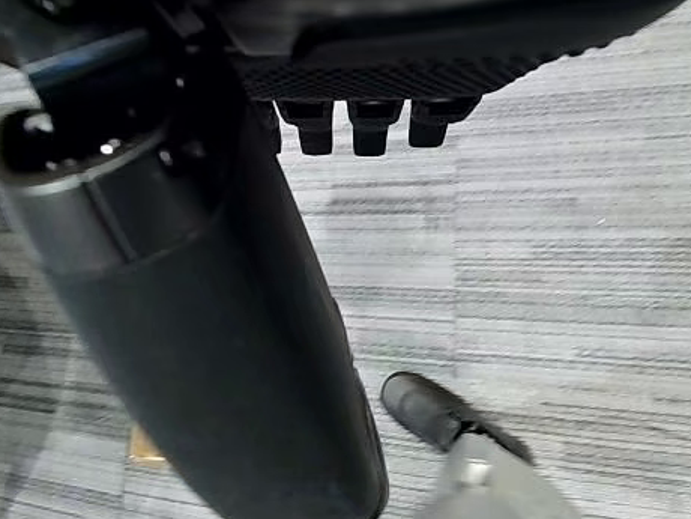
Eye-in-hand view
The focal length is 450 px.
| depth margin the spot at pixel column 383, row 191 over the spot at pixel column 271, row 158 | 606 mm |
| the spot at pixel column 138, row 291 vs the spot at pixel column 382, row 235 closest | The spot at pixel column 138, row 291 |
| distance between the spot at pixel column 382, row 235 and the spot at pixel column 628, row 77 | 387 mm |
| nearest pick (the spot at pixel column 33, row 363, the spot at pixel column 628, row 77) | The spot at pixel column 628, row 77 |
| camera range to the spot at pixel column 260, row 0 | 53 mm |
